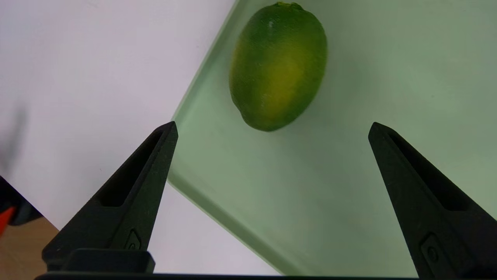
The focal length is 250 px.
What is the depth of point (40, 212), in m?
0.319
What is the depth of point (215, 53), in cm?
22.8
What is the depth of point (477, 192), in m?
0.184
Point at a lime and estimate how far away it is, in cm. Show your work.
Location: (278, 66)
Edge pixels: (234, 52), (321, 81)
Span in the image = sqrt((321 - 234)^2 + (81 - 52)^2) = 92 px
Real span ≈ 6.2 cm
Distance from the camera = focal length * real span / span in the image = 250 * 6.2 / 92 = 16.8 cm
